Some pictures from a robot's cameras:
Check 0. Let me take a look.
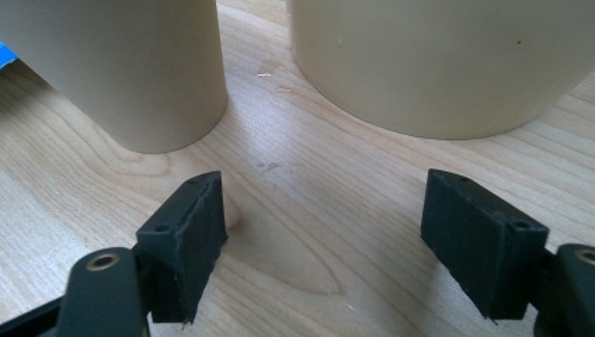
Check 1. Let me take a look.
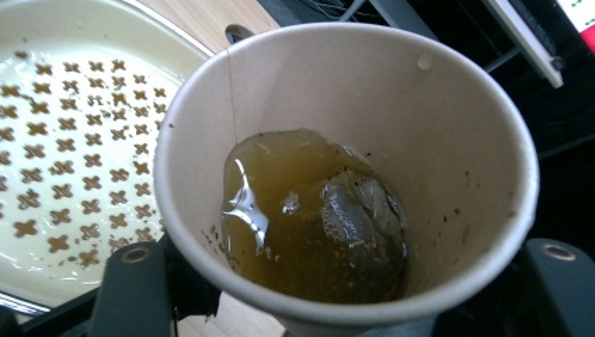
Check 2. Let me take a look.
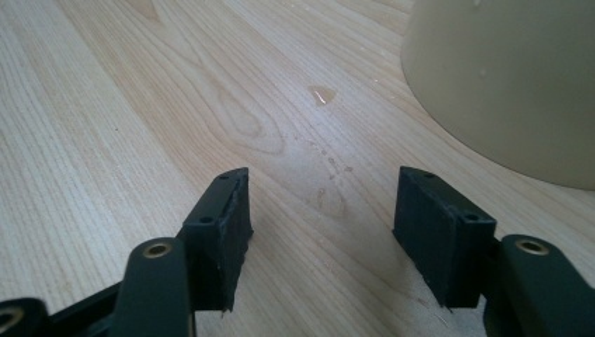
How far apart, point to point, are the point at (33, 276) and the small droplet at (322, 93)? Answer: Around 5.0 in.
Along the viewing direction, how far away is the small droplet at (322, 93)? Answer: Around 5.6 in.
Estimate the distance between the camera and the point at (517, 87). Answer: Around 3.9 in.
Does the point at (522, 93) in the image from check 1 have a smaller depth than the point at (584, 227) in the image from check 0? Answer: No.
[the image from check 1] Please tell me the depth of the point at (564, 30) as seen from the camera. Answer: Around 54.3 in.
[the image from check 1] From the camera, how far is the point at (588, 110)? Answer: Around 57.4 in.
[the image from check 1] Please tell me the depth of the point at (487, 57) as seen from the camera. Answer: Around 68.8 in.
